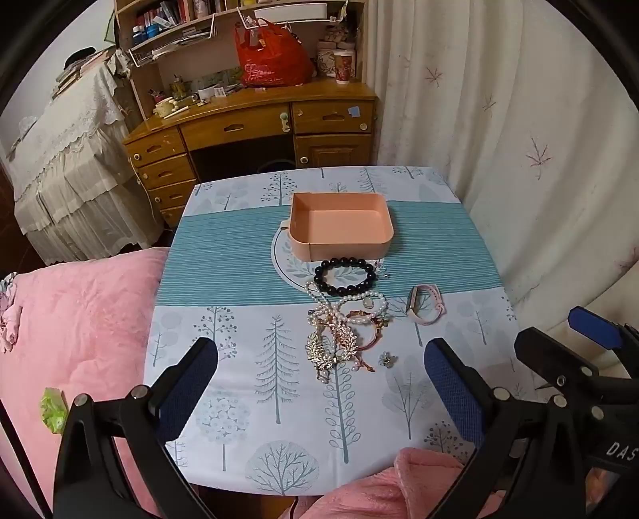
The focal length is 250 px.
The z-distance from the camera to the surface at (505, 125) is 27.6 cm.
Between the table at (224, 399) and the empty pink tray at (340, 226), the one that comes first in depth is the table.
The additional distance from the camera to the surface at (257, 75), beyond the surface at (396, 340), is 45.5 cm.
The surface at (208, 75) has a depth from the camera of 98.3 cm.
